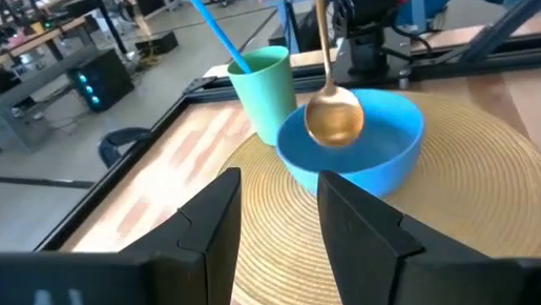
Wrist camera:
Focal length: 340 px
A person stands in front of the camera, facing it. Which of their hands, left or right, is farther from the bowl at [379, 174]?
=> right
Would the part of the bowl at [379, 174] be in the half of this photo touching the neighbouring image if the neighbour went on the right?
=> yes
